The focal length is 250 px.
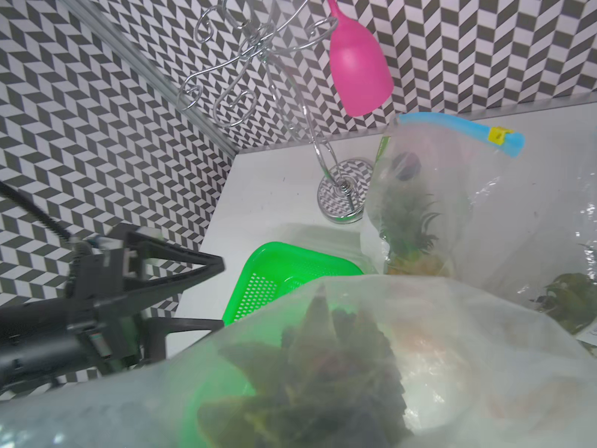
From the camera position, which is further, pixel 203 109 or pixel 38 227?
pixel 203 109

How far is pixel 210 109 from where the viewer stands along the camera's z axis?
709 millimetres

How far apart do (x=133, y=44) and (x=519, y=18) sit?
29.10 inches

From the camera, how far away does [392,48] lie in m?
0.444

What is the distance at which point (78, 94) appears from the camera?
550 mm

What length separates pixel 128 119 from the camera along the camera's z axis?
62.7 cm

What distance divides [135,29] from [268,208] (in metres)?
0.456

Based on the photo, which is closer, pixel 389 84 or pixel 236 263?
pixel 389 84

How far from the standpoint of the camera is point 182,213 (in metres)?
0.752

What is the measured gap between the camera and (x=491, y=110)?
46.3 cm

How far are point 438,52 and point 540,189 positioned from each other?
0.262 meters

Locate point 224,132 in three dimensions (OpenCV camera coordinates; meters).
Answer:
(-0.227, -0.262, 0.786)

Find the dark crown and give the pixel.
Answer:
[338, 350]

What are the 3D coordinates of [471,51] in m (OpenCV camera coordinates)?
(0.281, -0.262, 0.412)

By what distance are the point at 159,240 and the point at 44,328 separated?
96 millimetres

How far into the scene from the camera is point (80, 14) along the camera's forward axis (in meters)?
0.532

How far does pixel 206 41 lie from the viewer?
533 millimetres

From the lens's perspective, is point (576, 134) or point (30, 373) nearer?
point (30, 373)
